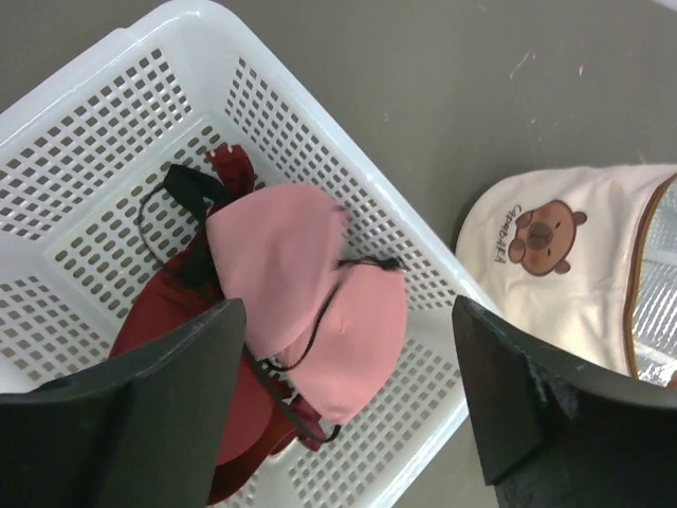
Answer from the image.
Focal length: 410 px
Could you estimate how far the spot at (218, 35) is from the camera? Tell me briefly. Roughly 27.3 centimeters from the viewpoint.
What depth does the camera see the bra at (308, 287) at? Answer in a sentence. I'd estimate 31.2 centimeters.
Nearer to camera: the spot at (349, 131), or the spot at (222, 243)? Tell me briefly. Closer: the spot at (222, 243)
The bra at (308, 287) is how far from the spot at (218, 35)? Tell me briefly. Around 18.4 centimeters, point to point.
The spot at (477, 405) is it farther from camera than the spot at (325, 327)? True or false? false
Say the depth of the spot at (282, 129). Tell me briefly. Roughly 31.3 centimeters from the viewpoint.
